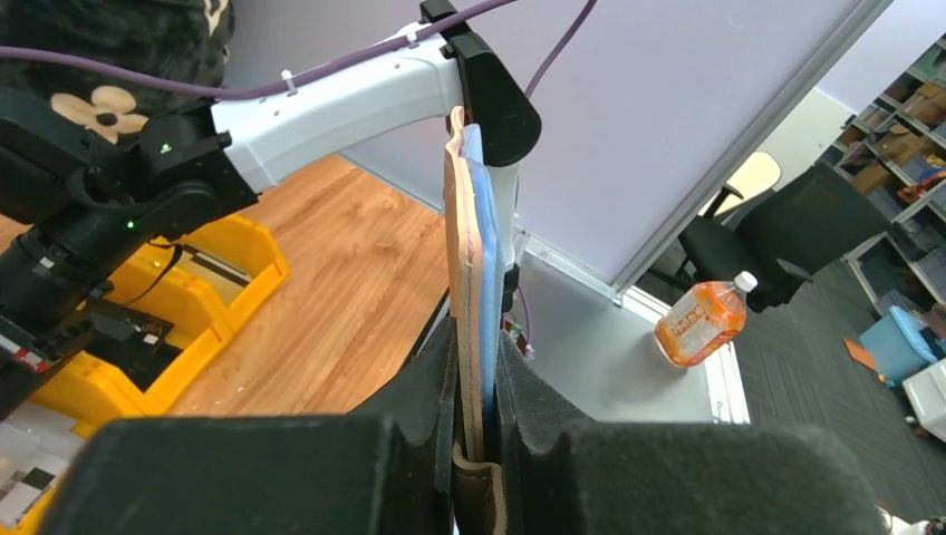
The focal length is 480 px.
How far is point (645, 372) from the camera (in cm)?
84.0
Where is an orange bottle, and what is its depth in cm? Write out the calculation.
Pixel: (704, 320)
Edge pixels: (668, 357), (751, 274)
Size in the image = sqrt((751 - 668)^2 + (357 - 274)^2) = 117 px
Physical size: about 20.0 cm
Distance = focal length * physical size / size in the image = 480 * 20.0 / 117 = 82.1 cm
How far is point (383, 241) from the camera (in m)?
0.781
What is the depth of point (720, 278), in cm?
211.5
